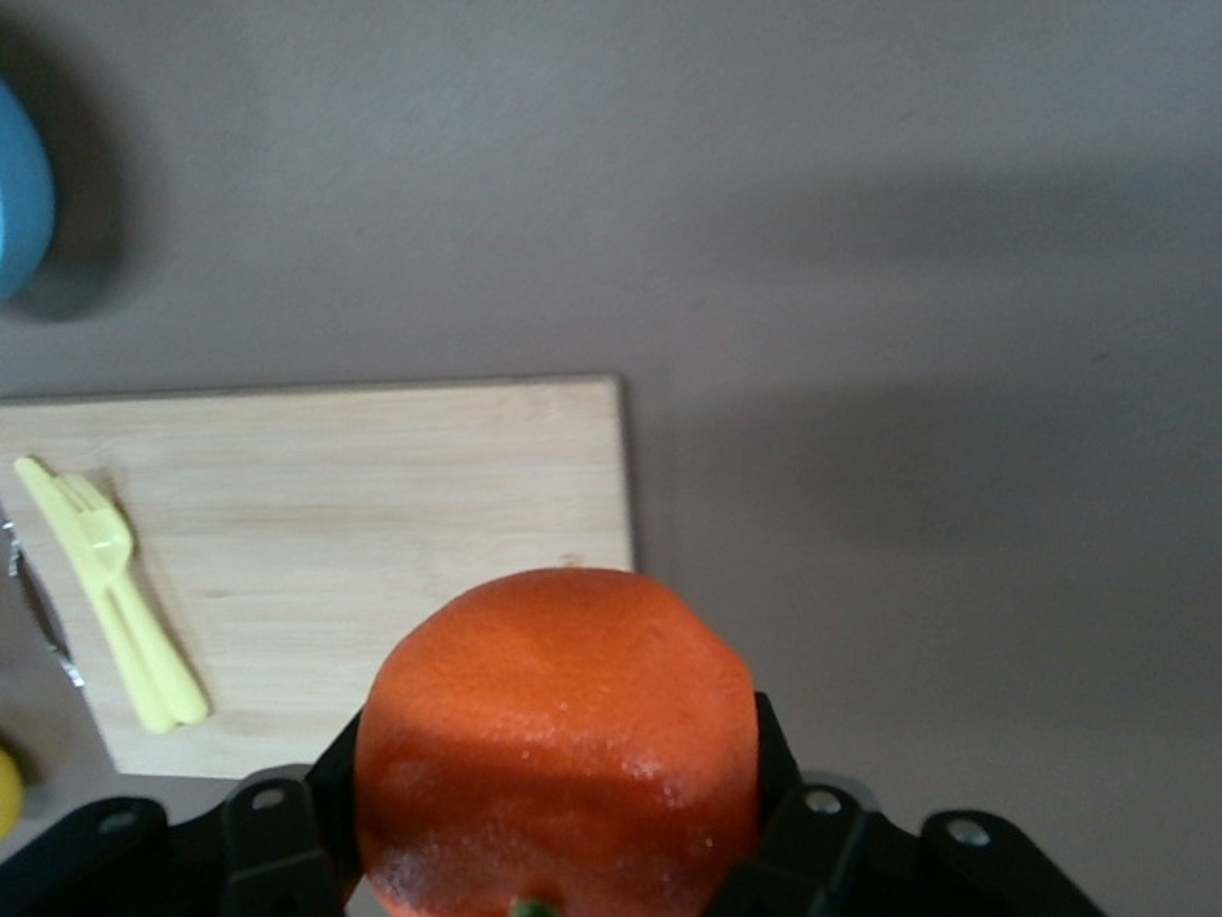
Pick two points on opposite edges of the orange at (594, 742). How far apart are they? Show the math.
True size ≈ 6.4 cm
Edges: (358, 742), (757, 742)
Size in the image = 757 − 358 = 399 px
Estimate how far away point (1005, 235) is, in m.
0.294
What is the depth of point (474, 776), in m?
0.107
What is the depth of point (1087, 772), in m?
0.387
